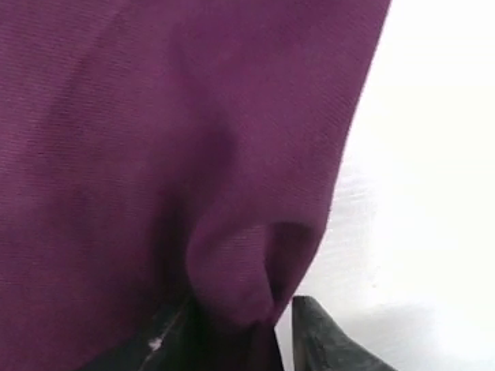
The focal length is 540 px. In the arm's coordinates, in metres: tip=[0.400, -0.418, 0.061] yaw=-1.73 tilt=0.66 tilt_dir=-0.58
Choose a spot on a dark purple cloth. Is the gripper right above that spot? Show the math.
Dark purple cloth: at (90, 108)
Where the gripper would land: (215, 263)
Gap right in the picture: about -0.036 m
Gap up in the picture: about 0.053 m
Picture right, in the arm's axes = (cos(yaw), sin(yaw)) = (cos(-1.73), sin(-1.73)) = (-0.159, -0.987)
Picture up, in the arm's axes = (-sin(yaw), cos(yaw)) = (0.987, -0.159)
Move = gap right * picture right + gap up * picture up = -0.036 * (-0.159, -0.987) + 0.053 * (0.987, -0.159) = (0.058, 0.027) m
Target = tip + move = (0.400, -0.418) + (0.058, 0.027) = (0.458, -0.391) m
Length of the move = sqrt(0.058^2 + 0.027^2) = 0.064 m
Lined up (within 0.02 m)? 0.064 >= 0.02, so no
